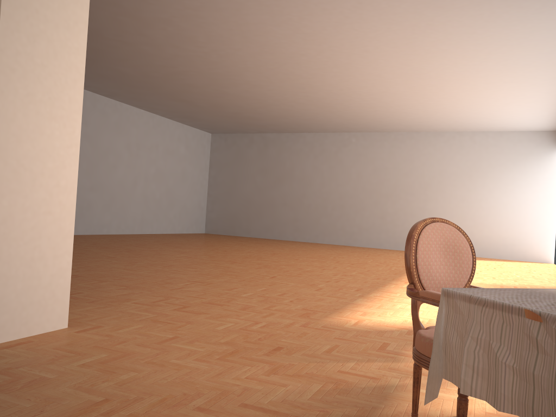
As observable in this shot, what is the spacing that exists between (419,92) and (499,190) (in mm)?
5608

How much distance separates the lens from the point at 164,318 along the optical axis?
3.89 m

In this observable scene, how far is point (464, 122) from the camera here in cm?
1419

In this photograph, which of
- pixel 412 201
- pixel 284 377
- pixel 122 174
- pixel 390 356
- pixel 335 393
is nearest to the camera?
pixel 335 393

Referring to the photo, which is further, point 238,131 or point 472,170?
point 238,131

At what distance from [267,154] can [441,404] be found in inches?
640

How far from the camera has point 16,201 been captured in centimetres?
298

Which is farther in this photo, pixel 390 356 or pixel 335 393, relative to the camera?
pixel 390 356

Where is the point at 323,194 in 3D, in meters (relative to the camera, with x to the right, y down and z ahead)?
(1.63, -0.71, 17.36)

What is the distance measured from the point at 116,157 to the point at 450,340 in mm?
14165

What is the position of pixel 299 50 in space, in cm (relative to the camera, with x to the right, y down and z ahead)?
(41, -306, 898)

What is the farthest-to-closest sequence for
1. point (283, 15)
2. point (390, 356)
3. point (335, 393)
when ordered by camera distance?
point (283, 15), point (390, 356), point (335, 393)

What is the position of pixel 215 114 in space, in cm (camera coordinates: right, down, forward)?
(-199, -320, 1539)

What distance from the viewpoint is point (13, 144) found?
294cm

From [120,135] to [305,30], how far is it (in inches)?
332

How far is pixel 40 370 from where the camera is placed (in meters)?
2.52

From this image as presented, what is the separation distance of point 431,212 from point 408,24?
9327 millimetres

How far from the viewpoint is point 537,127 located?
46.8 feet

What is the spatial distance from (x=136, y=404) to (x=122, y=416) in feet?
0.42

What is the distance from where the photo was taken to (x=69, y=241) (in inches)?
133

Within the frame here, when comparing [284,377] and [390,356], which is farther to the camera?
[390,356]

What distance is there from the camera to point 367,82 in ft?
35.3

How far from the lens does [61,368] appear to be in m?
2.57
